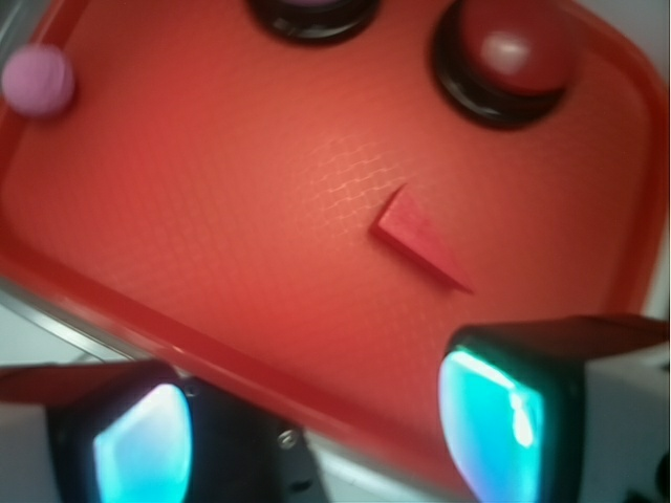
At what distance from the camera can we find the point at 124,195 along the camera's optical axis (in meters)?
0.20

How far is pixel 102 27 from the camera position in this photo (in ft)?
0.67

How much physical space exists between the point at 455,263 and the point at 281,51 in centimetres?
15.7

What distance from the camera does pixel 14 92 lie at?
0.568ft

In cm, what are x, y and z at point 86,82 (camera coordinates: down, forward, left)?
(-10.9, 20.3, 14.5)

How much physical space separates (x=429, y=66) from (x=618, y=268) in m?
0.17

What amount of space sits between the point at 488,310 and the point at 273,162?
0.15 m

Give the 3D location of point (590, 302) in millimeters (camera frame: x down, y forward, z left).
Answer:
(27, 195, -162)

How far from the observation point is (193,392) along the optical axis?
0.18m

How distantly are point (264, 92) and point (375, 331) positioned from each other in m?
0.15

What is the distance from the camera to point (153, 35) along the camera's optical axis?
0.20m

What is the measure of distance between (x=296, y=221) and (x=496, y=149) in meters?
0.12

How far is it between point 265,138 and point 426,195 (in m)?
0.10

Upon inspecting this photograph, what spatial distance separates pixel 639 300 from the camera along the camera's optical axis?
0.594 ft

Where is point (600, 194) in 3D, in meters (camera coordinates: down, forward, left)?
(-0.037, 0.196, -0.170)

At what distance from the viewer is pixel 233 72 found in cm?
20.1

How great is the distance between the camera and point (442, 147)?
0.20 metres

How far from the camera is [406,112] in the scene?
0.649 ft
